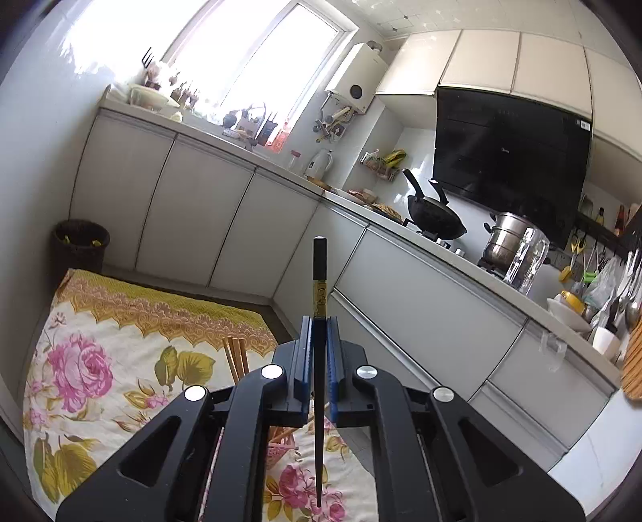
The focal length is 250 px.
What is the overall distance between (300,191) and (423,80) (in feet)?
3.394

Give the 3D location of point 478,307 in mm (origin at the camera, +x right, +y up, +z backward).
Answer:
(479, -136, -636)

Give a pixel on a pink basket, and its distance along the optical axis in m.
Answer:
(277, 450), 0.283 m

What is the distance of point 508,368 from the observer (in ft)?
1.681

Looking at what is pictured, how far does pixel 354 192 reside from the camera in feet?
5.411

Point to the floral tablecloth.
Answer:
[100, 361]

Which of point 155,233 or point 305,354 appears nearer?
point 305,354

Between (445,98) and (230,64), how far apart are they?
1.394 meters

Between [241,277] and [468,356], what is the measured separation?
43.92 inches

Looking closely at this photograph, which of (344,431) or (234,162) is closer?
(344,431)

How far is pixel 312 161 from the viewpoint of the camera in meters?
1.697

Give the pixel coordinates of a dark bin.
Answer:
[80,245]

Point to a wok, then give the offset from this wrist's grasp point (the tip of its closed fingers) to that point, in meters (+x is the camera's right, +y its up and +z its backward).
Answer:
(435, 219), offset (0.505, 0.225, -0.867)

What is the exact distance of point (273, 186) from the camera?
1.140 metres

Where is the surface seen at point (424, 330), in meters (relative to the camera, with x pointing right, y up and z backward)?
(0.344, -0.225, -0.754)

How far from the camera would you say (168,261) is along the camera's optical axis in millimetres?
1009

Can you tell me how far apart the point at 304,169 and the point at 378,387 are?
178.6 cm

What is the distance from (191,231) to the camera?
101.4 centimetres

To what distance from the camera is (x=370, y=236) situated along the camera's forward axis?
1016mm

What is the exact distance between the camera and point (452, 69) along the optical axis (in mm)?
940

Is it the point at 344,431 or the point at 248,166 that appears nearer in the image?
the point at 344,431

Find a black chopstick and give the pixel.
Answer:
(319, 281)
